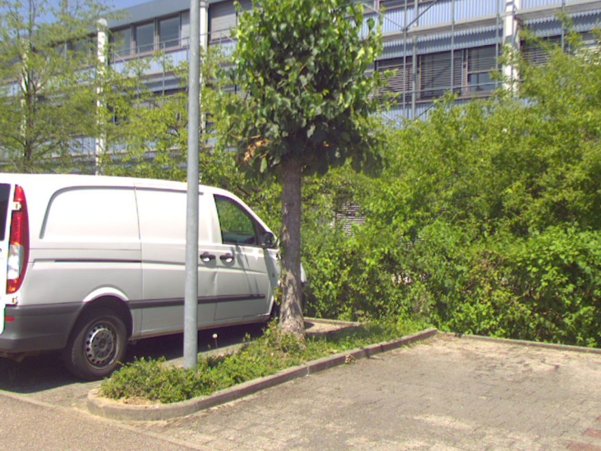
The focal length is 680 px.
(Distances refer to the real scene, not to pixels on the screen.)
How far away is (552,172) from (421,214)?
76.2 inches

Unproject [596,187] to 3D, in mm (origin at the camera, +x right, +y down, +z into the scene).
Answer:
(3584, -453, 8645)

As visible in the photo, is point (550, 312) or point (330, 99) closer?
point (330, 99)

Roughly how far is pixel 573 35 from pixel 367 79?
3960 millimetres

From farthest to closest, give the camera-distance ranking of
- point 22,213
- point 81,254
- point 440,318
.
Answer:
point 440,318, point 81,254, point 22,213

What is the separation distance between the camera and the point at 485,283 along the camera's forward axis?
887cm

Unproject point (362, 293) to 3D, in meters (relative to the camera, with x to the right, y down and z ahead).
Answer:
(0.85, 0.92, 9.61)

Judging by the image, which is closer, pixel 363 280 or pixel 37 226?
pixel 37 226

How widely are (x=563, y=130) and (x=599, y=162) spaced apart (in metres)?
1.16

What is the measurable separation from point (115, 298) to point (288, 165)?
2148mm

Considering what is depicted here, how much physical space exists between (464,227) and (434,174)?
91.7 inches

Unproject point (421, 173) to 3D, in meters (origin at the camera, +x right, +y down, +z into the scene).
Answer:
(1.83, -0.78, 10.59)

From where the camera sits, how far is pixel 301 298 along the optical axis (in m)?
6.97

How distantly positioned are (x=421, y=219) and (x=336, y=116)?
4.68 meters

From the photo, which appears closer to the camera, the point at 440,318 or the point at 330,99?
the point at 330,99

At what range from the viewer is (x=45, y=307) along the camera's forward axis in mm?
5596

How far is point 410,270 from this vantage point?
31.2 feet

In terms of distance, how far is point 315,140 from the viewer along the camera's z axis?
6.55 meters

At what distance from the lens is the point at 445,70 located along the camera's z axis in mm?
25748

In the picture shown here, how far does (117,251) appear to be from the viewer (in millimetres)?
6321

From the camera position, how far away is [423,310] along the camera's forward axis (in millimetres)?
9277

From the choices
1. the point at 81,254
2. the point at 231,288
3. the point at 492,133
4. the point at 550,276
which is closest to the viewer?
the point at 81,254

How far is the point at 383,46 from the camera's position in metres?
6.48
